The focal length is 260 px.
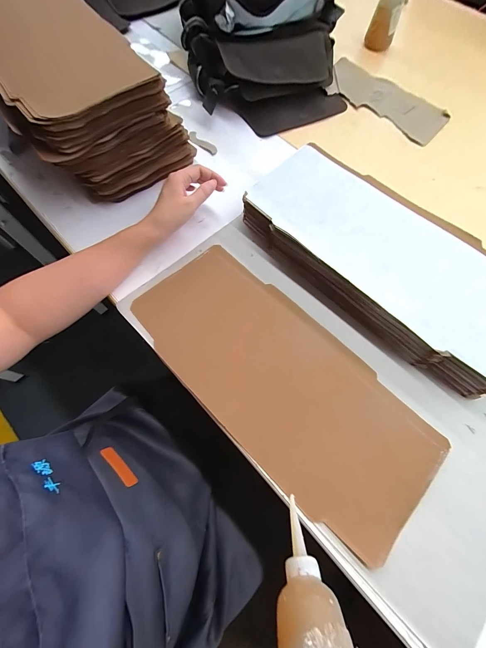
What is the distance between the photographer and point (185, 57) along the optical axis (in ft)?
2.01

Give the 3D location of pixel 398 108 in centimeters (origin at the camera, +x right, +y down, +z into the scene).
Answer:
(33.9, -47.1, 57.8)

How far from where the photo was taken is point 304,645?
191 mm

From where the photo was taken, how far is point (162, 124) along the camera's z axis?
1.349 ft

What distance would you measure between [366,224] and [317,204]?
7.9 centimetres

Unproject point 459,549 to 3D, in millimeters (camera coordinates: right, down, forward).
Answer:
(238, 247, 290)

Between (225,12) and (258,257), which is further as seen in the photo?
(225,12)

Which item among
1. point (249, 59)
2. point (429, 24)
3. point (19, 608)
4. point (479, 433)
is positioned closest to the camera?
point (19, 608)

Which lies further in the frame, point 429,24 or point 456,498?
point 429,24

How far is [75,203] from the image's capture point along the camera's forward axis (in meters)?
0.45

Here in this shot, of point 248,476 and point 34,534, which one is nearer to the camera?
point 34,534

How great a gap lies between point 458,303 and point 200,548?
481 millimetres

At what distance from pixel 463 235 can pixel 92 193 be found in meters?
0.58

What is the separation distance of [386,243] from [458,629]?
0.44m

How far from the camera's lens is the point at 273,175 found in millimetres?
433

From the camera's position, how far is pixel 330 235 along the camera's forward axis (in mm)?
398

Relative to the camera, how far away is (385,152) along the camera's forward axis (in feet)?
1.73

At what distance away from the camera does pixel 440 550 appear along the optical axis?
0.947 ft

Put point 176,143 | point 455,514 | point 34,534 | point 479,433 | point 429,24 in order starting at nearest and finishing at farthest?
point 34,534 < point 455,514 < point 479,433 < point 176,143 < point 429,24

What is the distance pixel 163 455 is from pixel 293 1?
2.944ft

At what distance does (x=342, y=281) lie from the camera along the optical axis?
1.223ft

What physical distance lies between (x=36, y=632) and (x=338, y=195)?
1.814 ft

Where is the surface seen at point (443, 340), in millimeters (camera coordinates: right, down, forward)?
(252, 21, 332)
